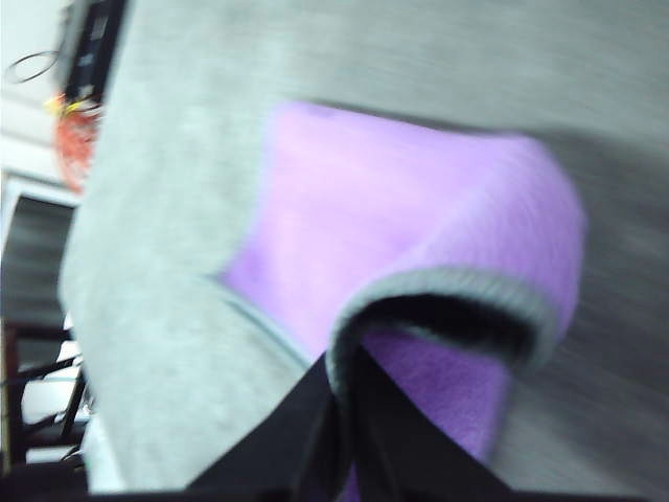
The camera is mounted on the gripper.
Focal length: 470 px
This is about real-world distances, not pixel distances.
[INFO] the spot at pixel [430, 236]–the spot at pixel [652, 371] distance: 0.076 m
[INFO] true distance the spot at pixel [455, 81] to the spot at pixel [623, 292]: 0.104 m
[INFO] camera depth of the spot at pixel [652, 371]: 0.121 m
[INFO] the spot at pixel [331, 427] or the spot at pixel [645, 64] farther away: the spot at pixel [645, 64]
[INFO] the spot at pixel [430, 236] depth (from camera): 0.167 m
